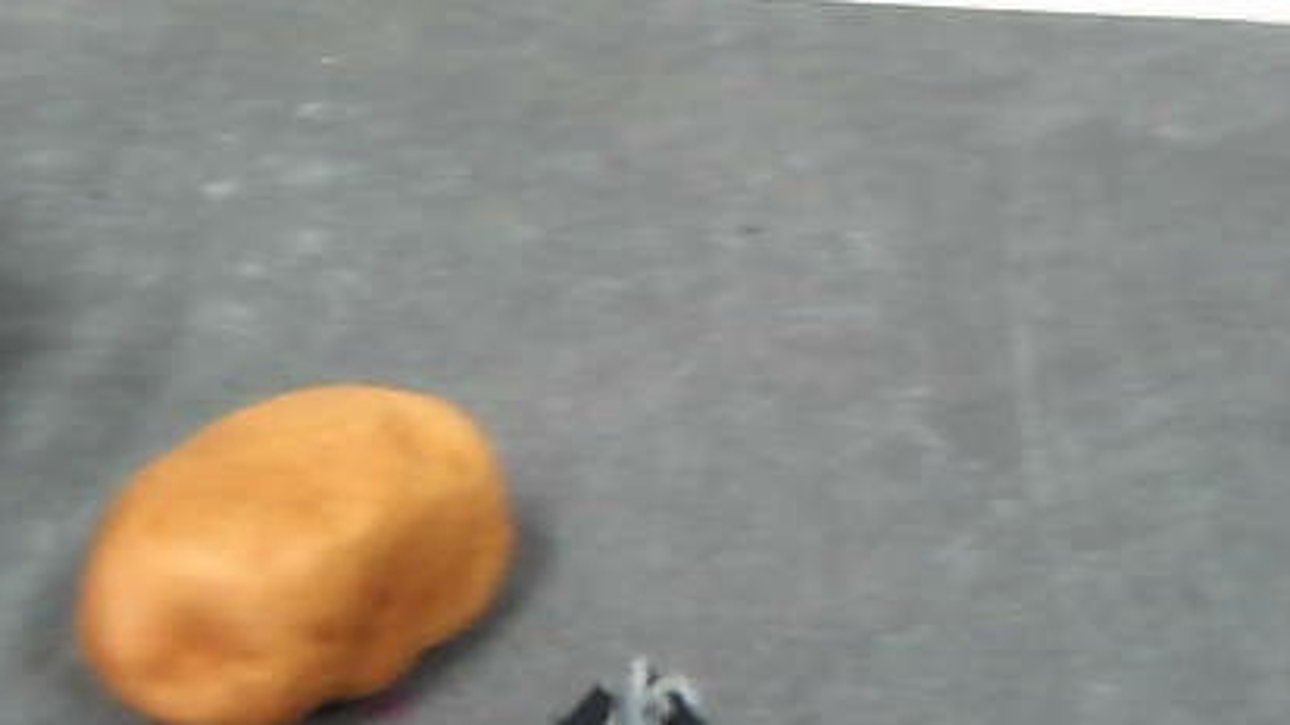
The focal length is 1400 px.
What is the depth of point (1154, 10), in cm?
71.4
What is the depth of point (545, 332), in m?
0.424
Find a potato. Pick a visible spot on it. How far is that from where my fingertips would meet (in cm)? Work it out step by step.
Where the fingertips would meet: at (644, 717), depth ≈ 13.4 cm
Potato: at (301, 554), depth ≈ 25.7 cm
Ahead = object depth − fingertip depth = 25.7 − 13.4 = 12.3 cm
Right of the fingertips ≈ -6.3 cm
Down from the fingertips ≈ -0.6 cm
Total distance = √(ahead² + right² + down²) = √(12.3² + (-6.3)² + (-0.6)²) = 13.8 cm
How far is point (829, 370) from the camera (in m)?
0.414
